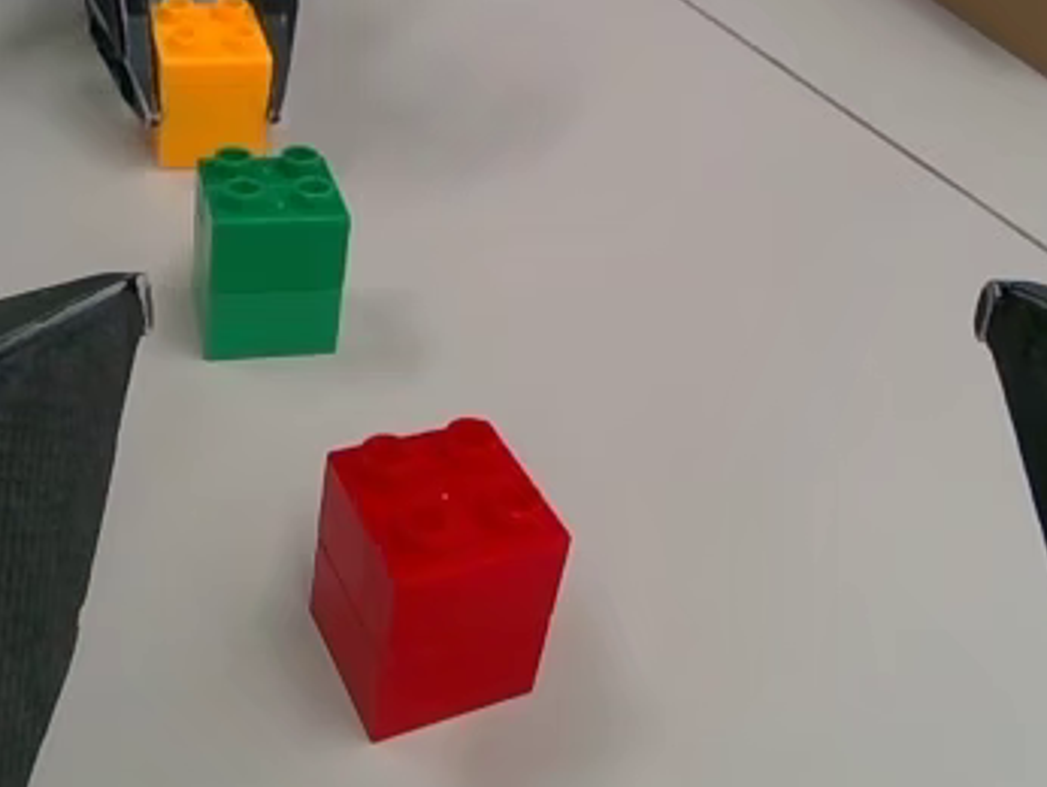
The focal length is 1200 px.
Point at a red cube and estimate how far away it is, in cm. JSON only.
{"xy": [440, 570], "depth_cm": 18.3}
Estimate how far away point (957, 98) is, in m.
0.512
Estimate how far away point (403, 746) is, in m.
0.194
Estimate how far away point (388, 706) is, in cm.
19.1
